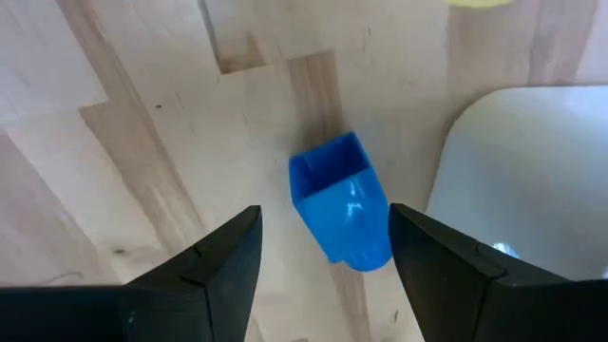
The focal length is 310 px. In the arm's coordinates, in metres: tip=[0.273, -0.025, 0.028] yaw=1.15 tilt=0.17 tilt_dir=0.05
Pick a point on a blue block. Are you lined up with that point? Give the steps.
Blue block: at (338, 199)
Where the gripper would land: (329, 208)
Gap right in the picture ~ 0.003 m
Gap up in the picture ~ 0.003 m
Picture right, in the arm's axes = (cos(yaw), sin(yaw)) = (cos(1.15), sin(1.15)) = (0.408, 0.913)
Picture up, in the arm's axes = (-sin(yaw), cos(yaw)) = (-0.913, 0.408)
Move = gap right * picture right + gap up * picture up = 0.003 * (0.408, 0.913) + 0.003 * (-0.913, 0.408) = (-0.002, 0.004) m
Goal = tip + move = (0.273, -0.025) + (-0.002, 0.004) = (0.271, -0.021) m
Length of the move = sqrt((-0.002)**2 + 0.004**2) = 0.004 m
Lined up (within 0.02 m)? 0.004 < 0.02, so yes
